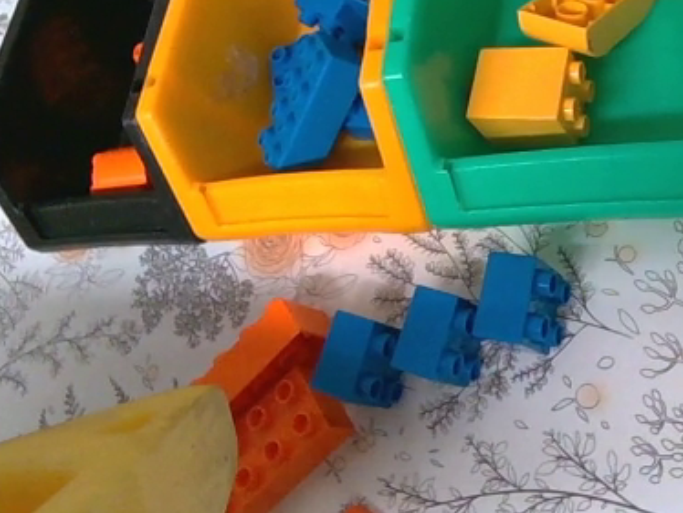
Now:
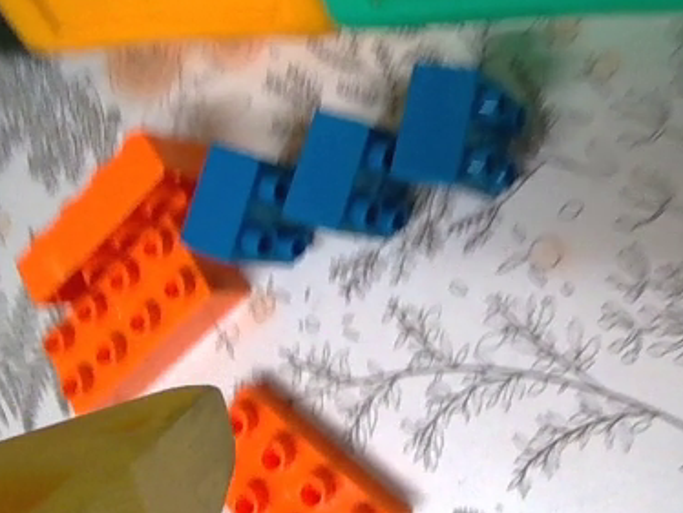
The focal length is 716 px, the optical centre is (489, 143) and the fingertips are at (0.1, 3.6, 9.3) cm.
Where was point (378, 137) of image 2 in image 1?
[463, 306]
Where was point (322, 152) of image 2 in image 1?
[421, 316]
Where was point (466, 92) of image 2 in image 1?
[527, 272]
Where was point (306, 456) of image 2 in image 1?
out of view
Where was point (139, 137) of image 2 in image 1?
[279, 303]
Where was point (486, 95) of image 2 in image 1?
[542, 275]
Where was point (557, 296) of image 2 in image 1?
[598, 431]
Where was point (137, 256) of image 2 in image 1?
[271, 399]
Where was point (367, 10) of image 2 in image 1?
[456, 216]
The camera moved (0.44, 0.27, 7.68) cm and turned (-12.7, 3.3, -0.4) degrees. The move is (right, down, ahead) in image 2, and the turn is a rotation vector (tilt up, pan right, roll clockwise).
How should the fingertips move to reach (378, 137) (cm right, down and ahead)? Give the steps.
Same point in image 1: (463, 306)
Lens distortion: small
Without the rotation = (463, 306) rotated by (12.7, -3.3, 0.4) degrees = (422, 144)
Disparity in x = 422 - 378 = 44 px
Pixels from centre = 422 - 489 = -67 px
Depth = (focal length × move right - pixels from centre × move ahead) / disparity = (716 × 0.44 - (-67) × 7.68) / 44 = (315.04 - (-514.56)) / 44 = 829.6 / 44 = 18.9 cm
Right of the camera = (x - centre x) × depth / focal length = (378 - 489) × 18.9 / 716 = -2.9 cm
Down from the camera = (y - centre y) × depth / focal length = (137 - 143) × 18.9 / 716 = -0.2 cm
From the fingertips = (right, down, depth) - fingertips = (-2.9, -0.2, 18.9) - (0.1, 3.6, 9.3) = (-3.0, -3.8, 9.6) cm
Would the fingertips close on that exact spot? no
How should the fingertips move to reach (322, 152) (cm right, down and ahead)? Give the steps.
Same point in image 1: (421, 316)
Lens distortion: small
Without the rotation = (421, 316) rotated by (12.7, -3.3, 0.4) degrees = (381, 154)
Disparity in x = 381 - 322 = 59 px
Pixels from centre = 381 - 489 = -108 px
Depth = (focal length × move right - pixels from centre × move ahead) / disparity = (716 × 0.44 - (-108) × 7.68) / 59 = (315.04 - (-829.44)) / 59 = 1144.48 / 59 = 19.4 cm
Right of the camera = (x - centre x) × depth / focal length = (322 - 489) × 19.4 / 716 = -4.5 cm
Down from the camera = (y - centre y) × depth / focal length = (152 - 143) × 19.4 / 716 = 0.2 cm
From the fingertips = (right, down, depth) - fingertips = (-4.5, 0.2, 19.4) - (0.1, 3.6, 9.3) = (-4.6, -3.4, 10.1) cm
Would the fingertips close on that exact spot? no
